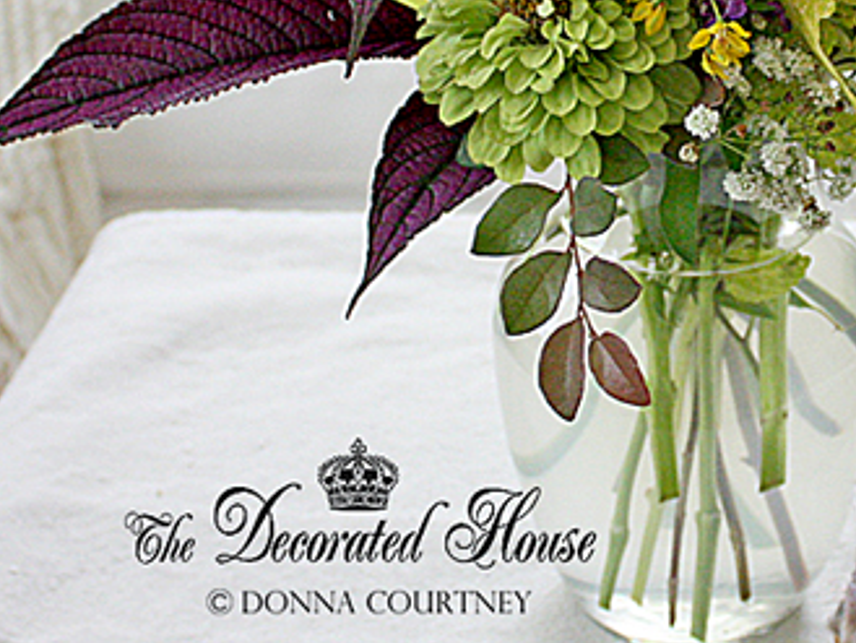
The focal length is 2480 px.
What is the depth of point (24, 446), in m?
0.955
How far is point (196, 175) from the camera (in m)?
1.516
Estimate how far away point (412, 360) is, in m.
1.016
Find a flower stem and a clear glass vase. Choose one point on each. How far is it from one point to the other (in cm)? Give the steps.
Flower stem: pixel (706, 456), depth ≈ 80.9 cm
Clear glass vase: pixel (711, 415), depth ≈ 80.4 cm
Offset across the image ≈ 1.4 cm
Depth offset = 80.9 - 80.4 = 0.5 cm
Straight-line distance = √(offset across the image² + depth offset²) = √(1.4² + 0.5²) = 1.5 cm
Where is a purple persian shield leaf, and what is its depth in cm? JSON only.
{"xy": [193, 45], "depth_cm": 73.4}
